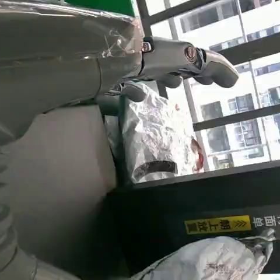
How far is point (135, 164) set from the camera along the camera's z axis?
0.414 metres

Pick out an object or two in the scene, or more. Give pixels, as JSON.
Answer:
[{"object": "parcel", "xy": [212, 263]}]

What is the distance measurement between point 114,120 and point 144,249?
0.729 ft

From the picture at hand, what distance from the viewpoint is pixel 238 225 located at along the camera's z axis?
0.287 meters

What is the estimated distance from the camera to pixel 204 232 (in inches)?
12.10

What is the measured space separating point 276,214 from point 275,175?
4.6 centimetres

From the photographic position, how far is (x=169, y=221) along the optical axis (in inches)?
12.95

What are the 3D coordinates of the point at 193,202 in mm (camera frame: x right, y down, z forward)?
(68, 79, 313)

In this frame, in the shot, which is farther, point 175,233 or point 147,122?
point 147,122

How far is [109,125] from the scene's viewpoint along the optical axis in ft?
1.464

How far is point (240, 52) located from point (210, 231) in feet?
6.306

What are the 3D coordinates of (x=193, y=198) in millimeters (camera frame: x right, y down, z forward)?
(68, 74, 312)

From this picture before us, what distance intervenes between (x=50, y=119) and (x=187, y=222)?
0.692ft

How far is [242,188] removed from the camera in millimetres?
283

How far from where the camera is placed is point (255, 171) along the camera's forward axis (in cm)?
27.5

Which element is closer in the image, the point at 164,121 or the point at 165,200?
the point at 165,200

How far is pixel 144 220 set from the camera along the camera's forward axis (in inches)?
13.66
